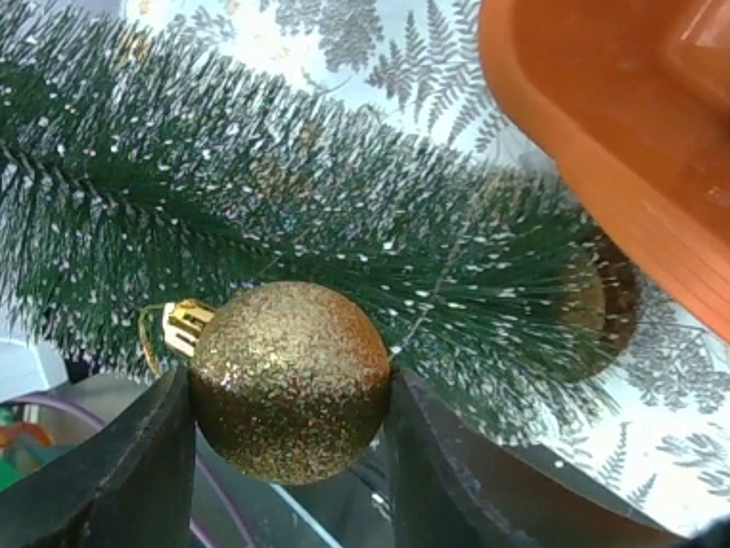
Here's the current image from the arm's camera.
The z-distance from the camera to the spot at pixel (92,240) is 0.202 meters.
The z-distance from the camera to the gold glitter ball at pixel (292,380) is 0.134 meters.
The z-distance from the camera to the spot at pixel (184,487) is 0.110 meters.
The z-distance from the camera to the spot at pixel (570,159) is 0.285 meters.
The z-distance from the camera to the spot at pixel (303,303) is 0.143 meters.
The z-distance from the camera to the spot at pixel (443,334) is 0.262 meters.
